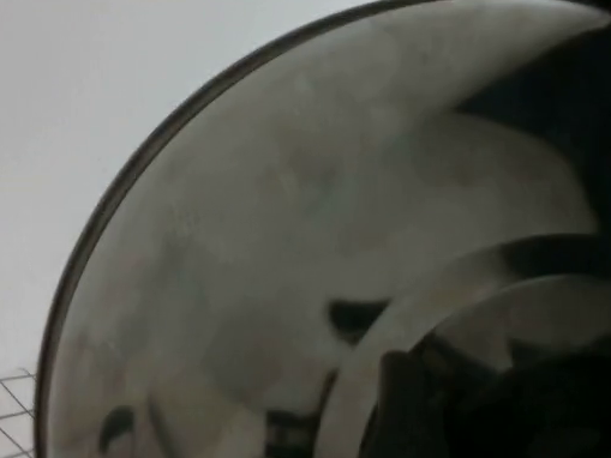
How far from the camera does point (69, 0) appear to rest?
0.362 m

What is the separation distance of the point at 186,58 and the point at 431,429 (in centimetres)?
43.2

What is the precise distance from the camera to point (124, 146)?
49.9 centimetres

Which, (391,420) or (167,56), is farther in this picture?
(167,56)

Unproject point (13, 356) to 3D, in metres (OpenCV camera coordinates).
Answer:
(-0.237, 0.104, 0.591)

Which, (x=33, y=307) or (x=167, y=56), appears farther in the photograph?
(x=33, y=307)

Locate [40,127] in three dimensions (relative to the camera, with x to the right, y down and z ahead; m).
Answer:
(-0.151, -0.058, 0.414)

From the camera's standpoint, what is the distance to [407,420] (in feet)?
0.291

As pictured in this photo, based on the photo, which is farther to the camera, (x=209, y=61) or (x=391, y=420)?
(x=209, y=61)

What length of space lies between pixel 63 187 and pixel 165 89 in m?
0.094

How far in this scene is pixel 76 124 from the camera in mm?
440

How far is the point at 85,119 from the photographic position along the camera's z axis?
44.3 centimetres

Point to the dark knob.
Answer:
[565,431]

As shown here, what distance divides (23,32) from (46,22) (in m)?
0.013

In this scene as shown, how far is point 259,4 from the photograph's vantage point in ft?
1.677

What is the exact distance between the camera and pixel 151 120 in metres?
0.503

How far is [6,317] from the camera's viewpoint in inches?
21.24

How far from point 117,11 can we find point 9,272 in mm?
206
